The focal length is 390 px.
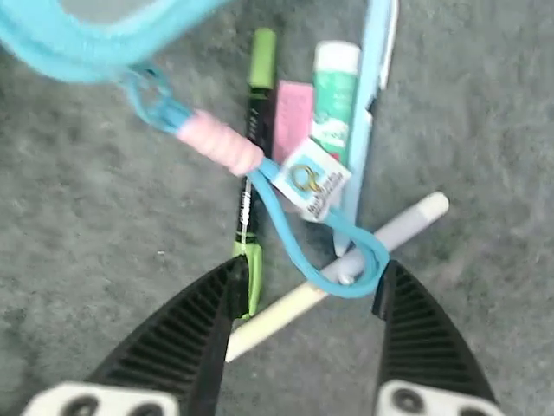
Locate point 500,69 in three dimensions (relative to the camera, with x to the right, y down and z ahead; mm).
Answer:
(109, -70, 199)

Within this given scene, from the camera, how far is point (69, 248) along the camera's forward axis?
19.3 cm

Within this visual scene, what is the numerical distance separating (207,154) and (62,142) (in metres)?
0.078

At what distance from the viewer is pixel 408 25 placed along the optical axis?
0.624 ft

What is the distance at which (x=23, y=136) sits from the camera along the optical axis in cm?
18.1

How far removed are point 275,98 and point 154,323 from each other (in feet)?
0.409

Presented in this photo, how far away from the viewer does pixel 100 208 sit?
0.627 ft

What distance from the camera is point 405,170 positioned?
20.4 cm

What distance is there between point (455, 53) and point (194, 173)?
143 mm

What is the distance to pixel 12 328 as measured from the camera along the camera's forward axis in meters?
0.198

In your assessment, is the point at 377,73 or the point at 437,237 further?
the point at 437,237

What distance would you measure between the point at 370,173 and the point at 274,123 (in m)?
0.057

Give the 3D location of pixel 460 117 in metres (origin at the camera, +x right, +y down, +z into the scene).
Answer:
(0.090, -0.047, 0.201)

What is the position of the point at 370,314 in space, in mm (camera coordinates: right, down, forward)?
(46, 58, 215)

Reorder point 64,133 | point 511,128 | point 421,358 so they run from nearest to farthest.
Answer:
point 421,358
point 64,133
point 511,128

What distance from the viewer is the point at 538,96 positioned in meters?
0.203

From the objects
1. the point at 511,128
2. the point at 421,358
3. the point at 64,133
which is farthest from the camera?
the point at 511,128

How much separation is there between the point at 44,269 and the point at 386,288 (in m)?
0.168

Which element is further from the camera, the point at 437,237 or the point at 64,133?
the point at 437,237

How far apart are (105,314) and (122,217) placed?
0.172 ft

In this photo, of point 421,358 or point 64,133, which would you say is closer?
point 421,358

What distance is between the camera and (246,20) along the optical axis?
0.182m

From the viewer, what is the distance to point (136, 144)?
0.187 meters
